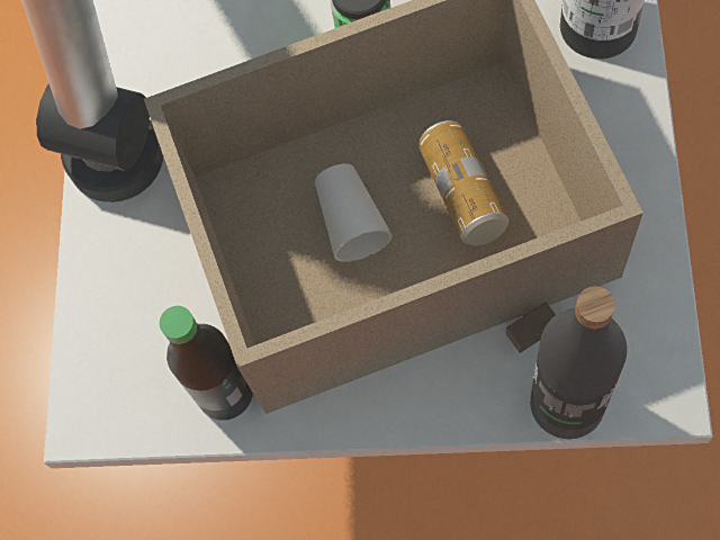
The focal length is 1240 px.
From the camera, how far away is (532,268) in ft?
3.85

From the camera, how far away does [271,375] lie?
1.18 meters

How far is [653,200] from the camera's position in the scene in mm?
1332

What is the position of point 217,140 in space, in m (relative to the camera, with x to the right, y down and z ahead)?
(-0.153, -0.140, 1.329)

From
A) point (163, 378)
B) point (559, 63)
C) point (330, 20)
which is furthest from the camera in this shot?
point (330, 20)

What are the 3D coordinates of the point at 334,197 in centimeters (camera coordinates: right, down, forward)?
(-2.7, -7.6, 129.8)

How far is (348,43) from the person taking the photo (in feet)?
4.11

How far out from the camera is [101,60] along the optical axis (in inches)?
48.09

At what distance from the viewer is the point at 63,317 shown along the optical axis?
4.392 feet

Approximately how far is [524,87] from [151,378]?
511 millimetres

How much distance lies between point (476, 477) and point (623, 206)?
0.83 meters

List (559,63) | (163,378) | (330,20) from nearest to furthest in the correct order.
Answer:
1. (559,63)
2. (163,378)
3. (330,20)

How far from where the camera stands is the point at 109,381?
130.8cm

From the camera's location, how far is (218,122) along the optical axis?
1.30m

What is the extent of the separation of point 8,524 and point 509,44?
111.0 cm

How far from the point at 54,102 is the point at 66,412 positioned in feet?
1.06

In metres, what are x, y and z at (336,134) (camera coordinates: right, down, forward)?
(-0.026, -0.152, 1.388)

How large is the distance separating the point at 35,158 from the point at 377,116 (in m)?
0.95

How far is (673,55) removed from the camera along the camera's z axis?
2116mm

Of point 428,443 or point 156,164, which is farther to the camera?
point 156,164

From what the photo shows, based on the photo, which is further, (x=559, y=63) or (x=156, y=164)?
(x=156, y=164)

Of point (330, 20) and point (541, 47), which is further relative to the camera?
point (330, 20)

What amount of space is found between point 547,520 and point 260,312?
736 mm
